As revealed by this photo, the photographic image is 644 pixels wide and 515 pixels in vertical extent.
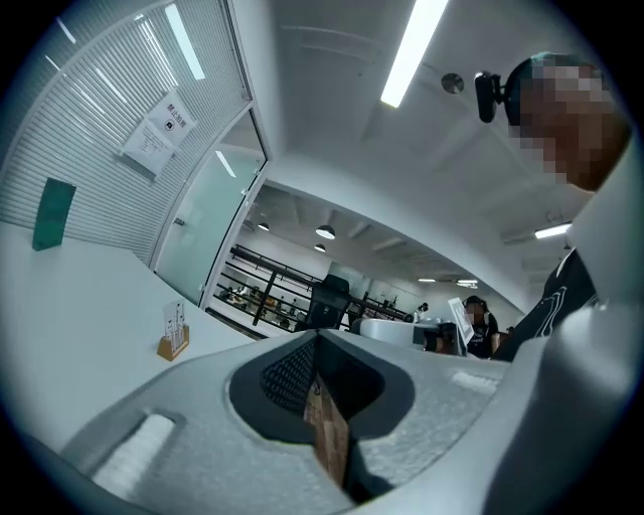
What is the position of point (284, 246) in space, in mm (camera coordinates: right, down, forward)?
(-1158, -269, 4906)

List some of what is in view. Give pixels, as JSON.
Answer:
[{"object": "holder", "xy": [173, 339]}]

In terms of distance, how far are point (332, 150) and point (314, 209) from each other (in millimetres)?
2576

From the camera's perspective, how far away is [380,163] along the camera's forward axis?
2.33 m

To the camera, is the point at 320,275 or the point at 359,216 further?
the point at 320,275

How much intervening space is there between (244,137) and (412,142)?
259.4 cm

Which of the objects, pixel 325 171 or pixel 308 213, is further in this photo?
pixel 308 213

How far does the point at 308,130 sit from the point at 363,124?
97.0 cm

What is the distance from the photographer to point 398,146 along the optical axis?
2.21m

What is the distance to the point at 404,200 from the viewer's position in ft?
7.49

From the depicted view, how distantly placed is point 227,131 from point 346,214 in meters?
1.88

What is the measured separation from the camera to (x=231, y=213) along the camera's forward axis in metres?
1.80

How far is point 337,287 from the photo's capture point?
6.180ft

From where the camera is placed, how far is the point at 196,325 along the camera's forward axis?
0.43 m

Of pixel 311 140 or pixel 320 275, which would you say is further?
pixel 320 275

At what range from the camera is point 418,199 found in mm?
2318

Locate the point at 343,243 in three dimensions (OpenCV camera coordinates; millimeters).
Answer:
(800, -374, 4997)

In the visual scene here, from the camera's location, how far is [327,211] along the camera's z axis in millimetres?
4785
